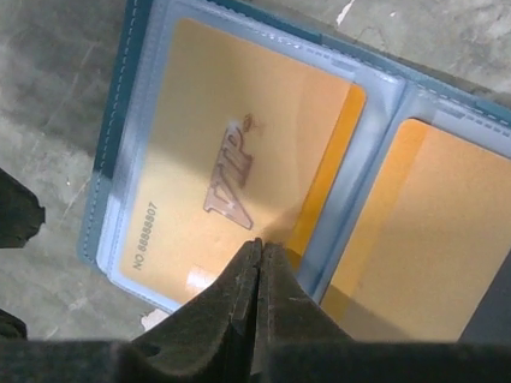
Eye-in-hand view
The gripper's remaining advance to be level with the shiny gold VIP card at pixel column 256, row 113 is 2.3cm.
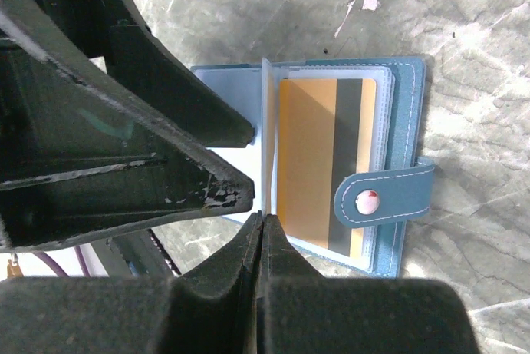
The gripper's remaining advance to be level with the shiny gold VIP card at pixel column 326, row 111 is 4.7cm.
